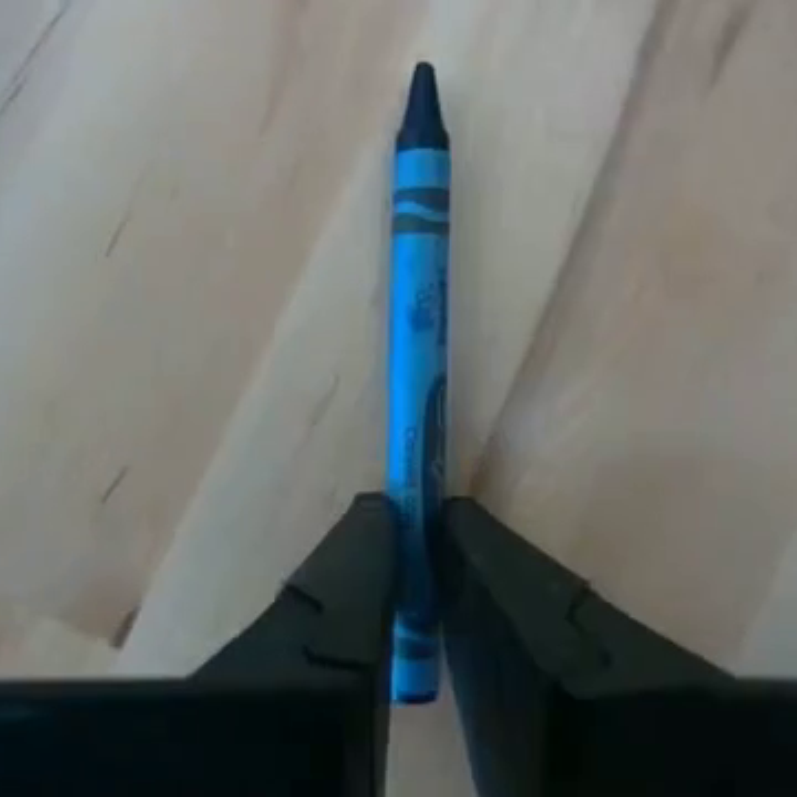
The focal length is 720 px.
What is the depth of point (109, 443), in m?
0.088
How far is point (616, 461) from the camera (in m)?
0.090
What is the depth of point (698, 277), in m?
0.089
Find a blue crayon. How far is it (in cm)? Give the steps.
Pixel: (421, 145)
Edges: (411, 703), (424, 65)
Size in pixels = √((424 - 411)² + (703 - 65)²) = 638 px
Real size ≈ 7.8 cm
Depth = focal length · real size / size in pixels = 720 · 7.8 / 638 = 8.8 cm
